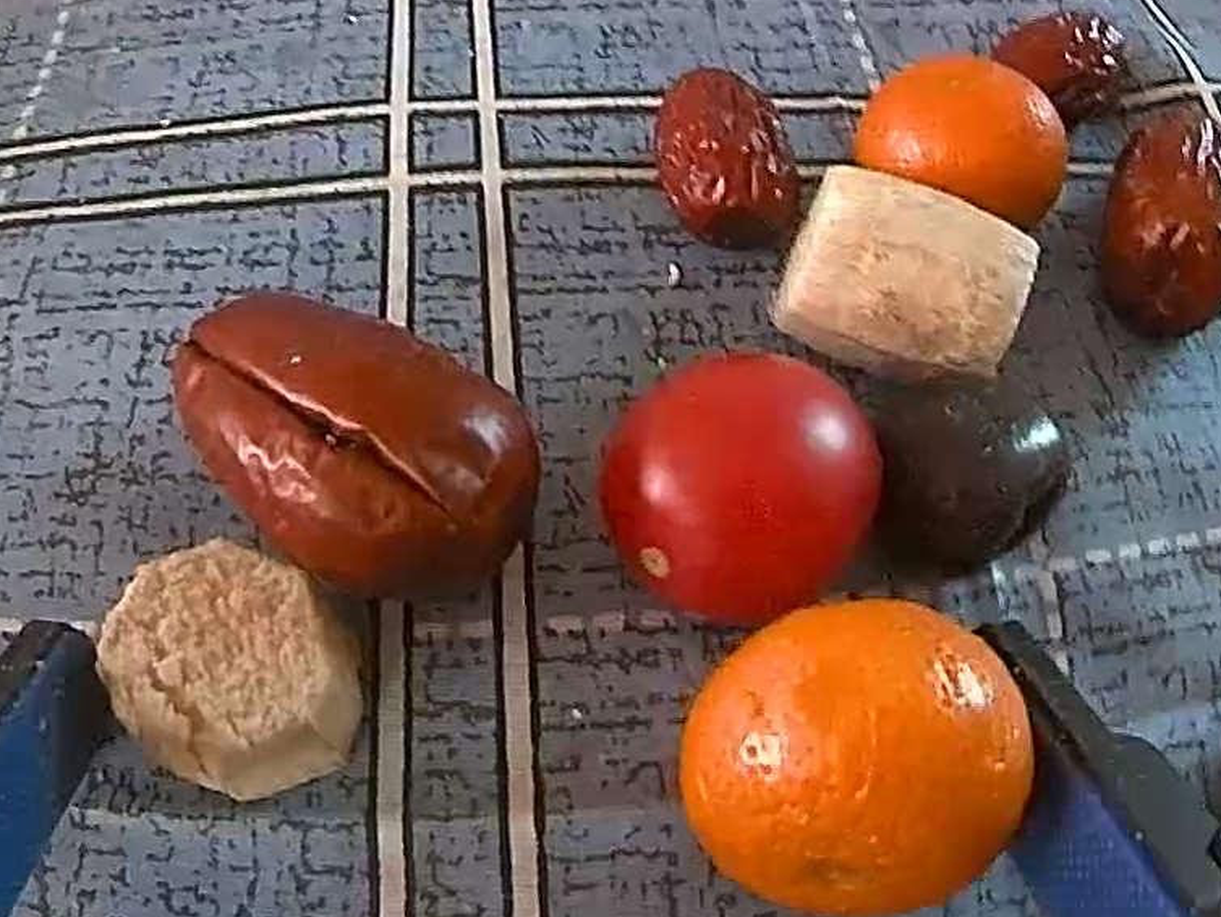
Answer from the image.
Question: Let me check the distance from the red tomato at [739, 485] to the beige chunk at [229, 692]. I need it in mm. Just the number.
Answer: 57

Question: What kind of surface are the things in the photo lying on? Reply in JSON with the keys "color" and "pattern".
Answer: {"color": "blue-grey", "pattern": "dark flecks with pale crossing stripes"}

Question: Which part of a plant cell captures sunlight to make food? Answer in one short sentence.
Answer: The chloroplast captures sunlight to make food.

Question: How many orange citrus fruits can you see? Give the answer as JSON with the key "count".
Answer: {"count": 2}

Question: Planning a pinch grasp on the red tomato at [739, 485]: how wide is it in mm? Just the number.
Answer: 30

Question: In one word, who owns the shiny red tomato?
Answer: Unknown

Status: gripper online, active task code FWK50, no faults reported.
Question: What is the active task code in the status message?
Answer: The active task code is FWK50.

